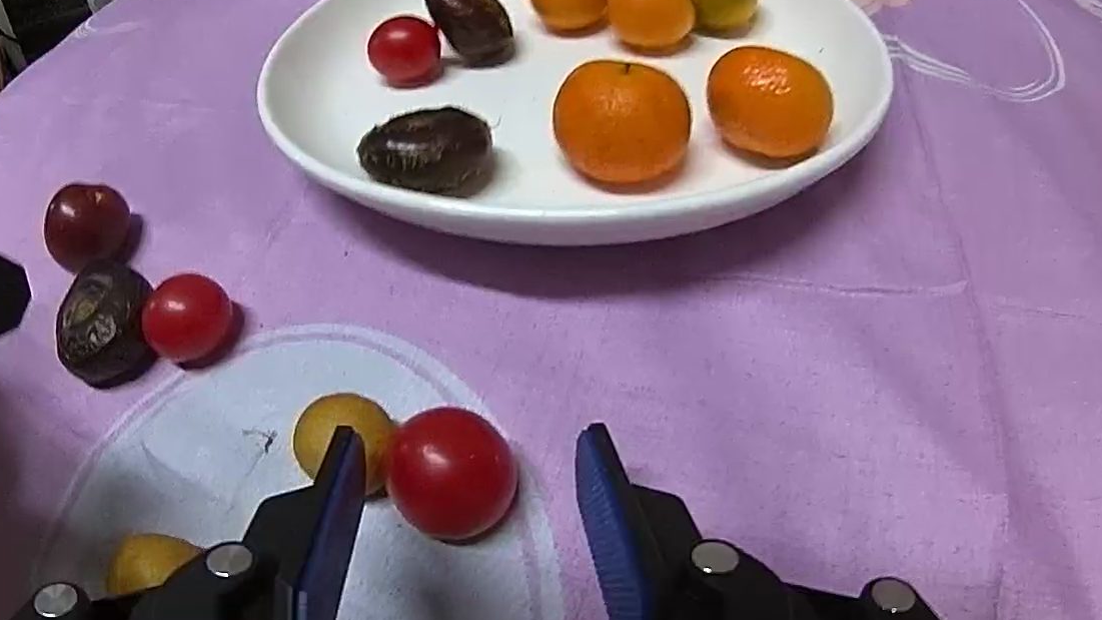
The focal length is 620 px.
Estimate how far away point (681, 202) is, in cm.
13.9
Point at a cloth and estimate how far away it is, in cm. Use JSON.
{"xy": [970, 372], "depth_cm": 12.8}
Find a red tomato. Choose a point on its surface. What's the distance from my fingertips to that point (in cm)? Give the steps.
Where the fingertips would meet: pixel (481, 457), depth ≈ 12.9 cm
Red tomato: pixel (452, 471), depth ≈ 12.0 cm
Forward = object depth - fingertip depth = 12.0 - 12.9 = -0.9 cm
Right of the fingertips ≈ -0.6 cm
Down from the fingertips ≈ 0.0 cm
Straight-line distance = sqrt(forward^2 + right^2 + down^2) = sqrt((-0.9)^2 + (-0.6)^2 + 0.0^2) = 1.1 cm
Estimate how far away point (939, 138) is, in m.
0.184
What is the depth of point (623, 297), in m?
0.171
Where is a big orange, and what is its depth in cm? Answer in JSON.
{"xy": [620, 118], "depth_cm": 16.9}
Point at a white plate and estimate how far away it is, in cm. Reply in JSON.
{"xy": [319, 95], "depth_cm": 24.3}
